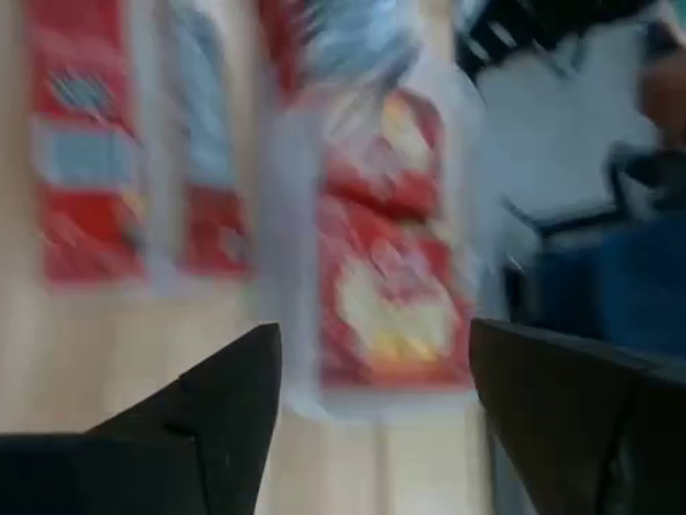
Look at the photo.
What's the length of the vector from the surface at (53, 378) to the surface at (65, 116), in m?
0.123 m.
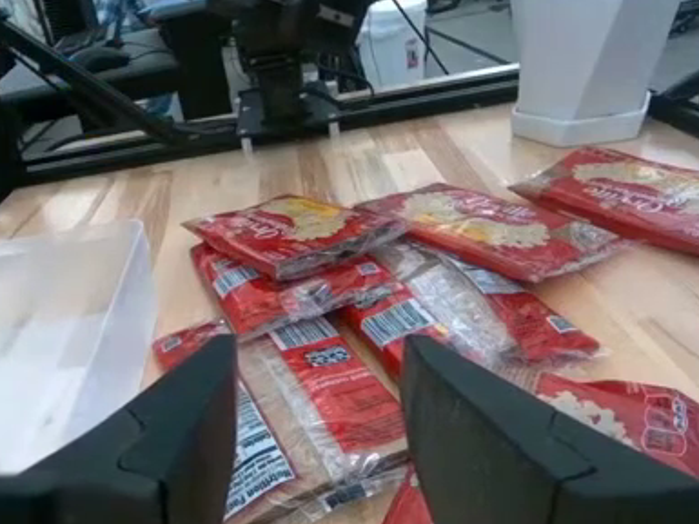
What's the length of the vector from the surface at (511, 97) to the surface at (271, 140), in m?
0.293 m.
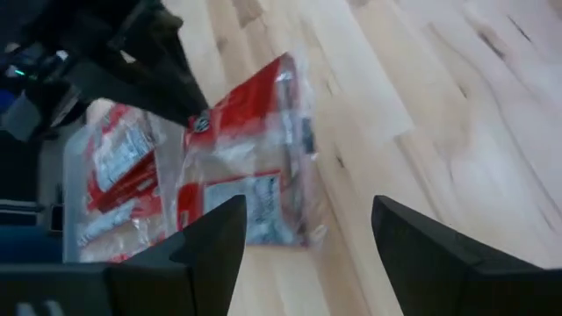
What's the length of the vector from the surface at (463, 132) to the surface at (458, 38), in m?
0.086 m.
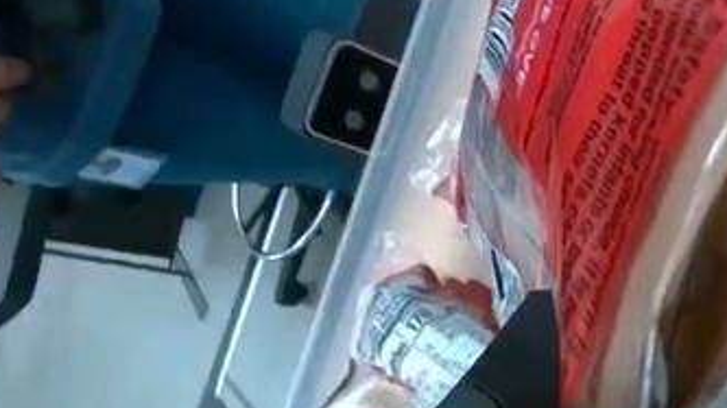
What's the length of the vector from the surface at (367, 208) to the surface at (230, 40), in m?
0.579 m.
